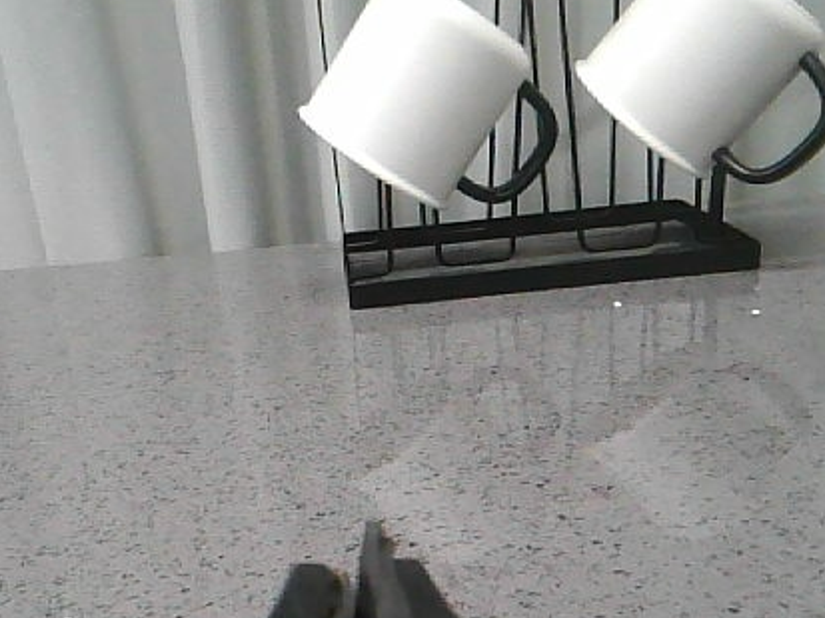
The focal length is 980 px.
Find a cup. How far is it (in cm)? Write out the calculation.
Pixel: (422, 77)
Endpoints: (388, 182), (494, 24)
Size in pixels = √((494 - 388)² + (182 - 24)²) = 190 px
True size ≈ 8.7 cm
Distance from the camera = focal length · true size / size in pixels = 980 · 8.7 / 190 = 44.9 cm
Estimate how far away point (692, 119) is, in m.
0.492
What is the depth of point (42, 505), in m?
0.363
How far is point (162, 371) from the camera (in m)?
0.490
